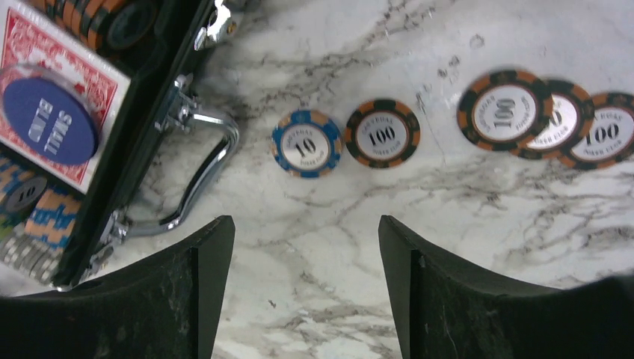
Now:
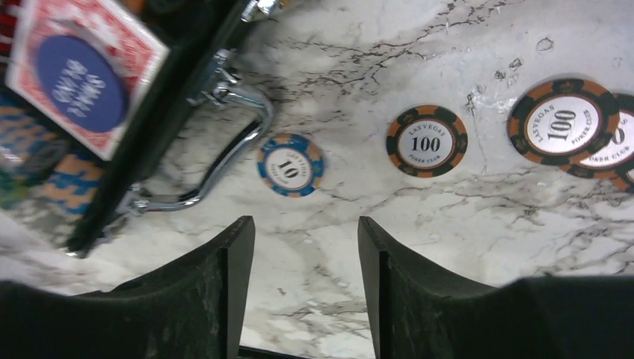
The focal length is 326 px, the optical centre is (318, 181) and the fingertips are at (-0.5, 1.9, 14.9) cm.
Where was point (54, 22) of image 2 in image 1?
[20, 67]
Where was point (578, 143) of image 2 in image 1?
[522, 129]
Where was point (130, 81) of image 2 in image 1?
[99, 114]
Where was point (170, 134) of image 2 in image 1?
[144, 160]
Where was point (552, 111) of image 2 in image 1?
[493, 101]
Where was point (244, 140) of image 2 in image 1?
[216, 159]
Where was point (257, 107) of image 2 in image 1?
[223, 126]
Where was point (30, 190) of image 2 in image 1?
[13, 229]
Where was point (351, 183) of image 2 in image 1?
[322, 189]
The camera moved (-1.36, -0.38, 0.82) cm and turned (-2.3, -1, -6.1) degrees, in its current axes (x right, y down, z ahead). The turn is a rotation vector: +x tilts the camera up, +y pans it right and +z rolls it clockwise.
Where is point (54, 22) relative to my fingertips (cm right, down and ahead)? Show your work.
Match in image 1: (20, 67)
Lens distortion: small
Corrected for the turn = (20, 67) rotated by (2.3, 1, 6.1) degrees = (40, 23)
Parallax in x = 40 - 54 = -14 px
Pixels from centre = 40 - 318 = -278 px
Depth = (focal length · move right - pixels from centre · move ahead) / parallax = (326 · (-1.36) - (-278) · 0.82) / (-14) = (-443.36 - (-227.96)) / (-14) = -215.4 / (-14) = 15.4 cm
Right of the camera ≈ -12.7 cm
Down from the camera ≈ -7.6 cm
From the fingertips = (right, down, depth) - fingertips = (-12.7, -7.6, 15.4) - (-0.5, 1.9, 14.9) = (-12.2, -9.5, 0.5) cm
If I closed now, would that point be between the fingertips? no
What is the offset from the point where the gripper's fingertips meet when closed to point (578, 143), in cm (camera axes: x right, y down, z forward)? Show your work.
Match in image 1: (522, 129)
Lens distortion: small
Corrected for the turn = (522, 129) rotated by (2.3, 1, 6.1) degrees = (536, 138)
Parallax in x = 536 - 578 = -42 px
Pixels from centre = 536 - 318 = 218 px
Depth = (focal length · move right - pixels from centre · move ahead) / parallax = (326 · (-1.36) - 218 · 0.82) / (-42) = (-443.36 - 178.76) / (-42) = -622.12 / (-42) = 14.8 cm
Right of the camera ≈ 12.0 cm
Down from the camera ≈ -1.7 cm
From the fingertips = (right, down, depth) - fingertips = (12.0, -1.7, 14.8) - (-0.5, 1.9, 14.9) = (12.5, -3.6, -0.1) cm
If I closed now, would that point be between the fingertips? no
